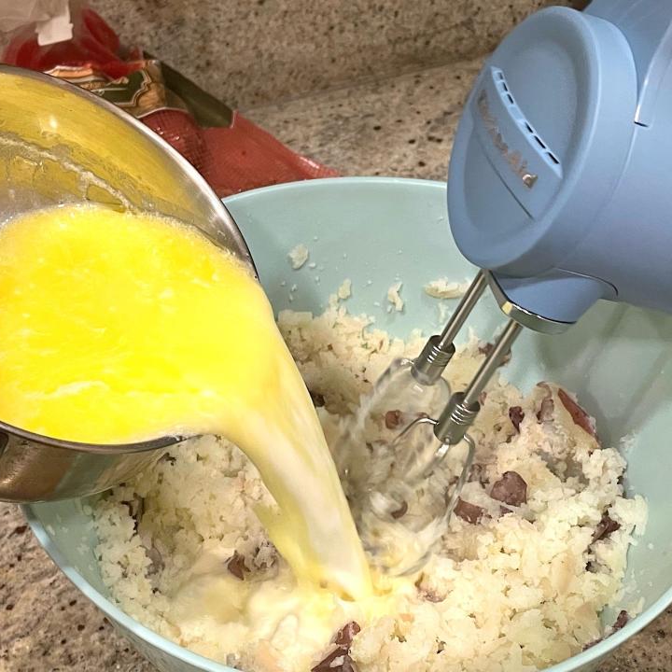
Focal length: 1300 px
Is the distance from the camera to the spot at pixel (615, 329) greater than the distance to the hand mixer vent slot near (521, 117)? Yes
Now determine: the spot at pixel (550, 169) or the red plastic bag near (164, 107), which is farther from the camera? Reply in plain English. The more distant is the red plastic bag near (164, 107).
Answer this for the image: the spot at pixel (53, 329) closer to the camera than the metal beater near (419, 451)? Yes
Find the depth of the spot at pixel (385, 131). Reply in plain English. It's roughly 91.8 centimeters from the lens.
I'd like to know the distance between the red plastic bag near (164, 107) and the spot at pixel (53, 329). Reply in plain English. About 25.8 centimeters, straight-line.
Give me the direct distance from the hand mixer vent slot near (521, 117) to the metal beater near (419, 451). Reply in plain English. 23.4 centimeters
